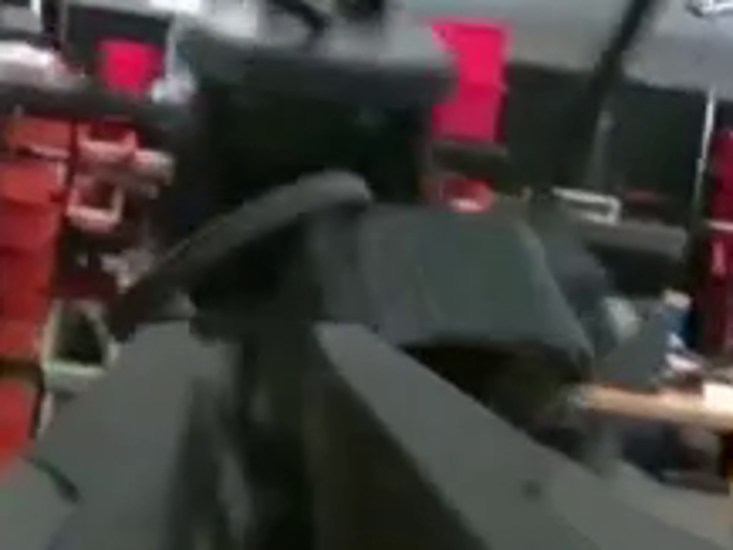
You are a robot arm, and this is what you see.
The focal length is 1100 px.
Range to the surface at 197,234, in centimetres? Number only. 26.1
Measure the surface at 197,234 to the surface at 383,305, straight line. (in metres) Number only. 0.080
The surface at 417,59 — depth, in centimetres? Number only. 25.4
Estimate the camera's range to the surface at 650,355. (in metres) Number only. 2.432
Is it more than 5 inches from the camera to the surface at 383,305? Yes
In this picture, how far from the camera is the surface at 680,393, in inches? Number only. 97.6
